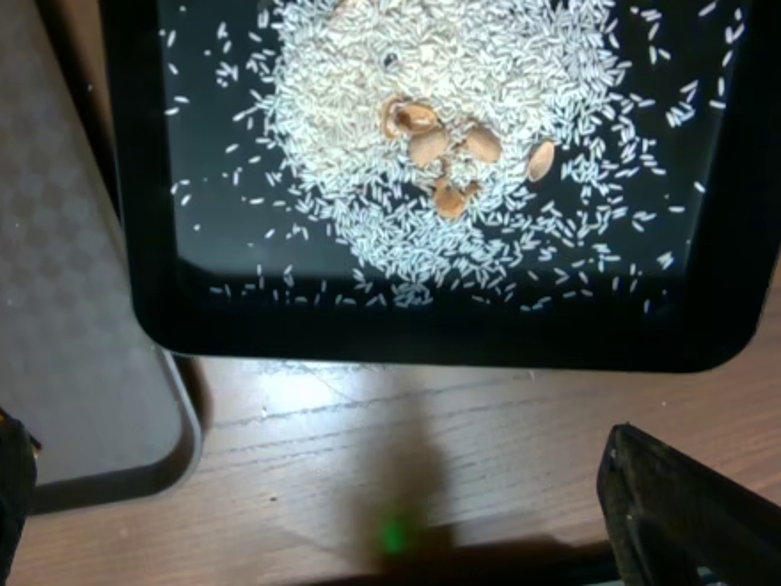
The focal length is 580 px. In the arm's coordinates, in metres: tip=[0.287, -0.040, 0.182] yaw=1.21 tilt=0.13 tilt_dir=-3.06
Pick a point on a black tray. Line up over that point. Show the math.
Black tray: at (742, 150)
Going straight down, the gripper lands at: (333, 213)
Error right in the image ≈ 0.176 m
Error up in the image ≈ 0.034 m
Image right, in the arm's axes = (cos(yaw), sin(yaw)) = (cos(1.21), sin(1.21)) = (0.353, 0.936)
Image up, in the arm's axes = (-sin(yaw), cos(yaw)) = (-0.936, 0.353)
Move = error right × image right + error up × image up = 0.176 × (0.353, 0.936) + 0.034 × (-0.936, 0.353) = (0.030, 0.177) m
New position = tip + move = (0.287, -0.040) + (0.030, 0.177) = (0.317, 0.137) m
Length of the move = √(0.030² + 0.177²) = 0.180 m
Lined up before moving (within 0.02 m)? 0.180 ≥ 0.02, so no
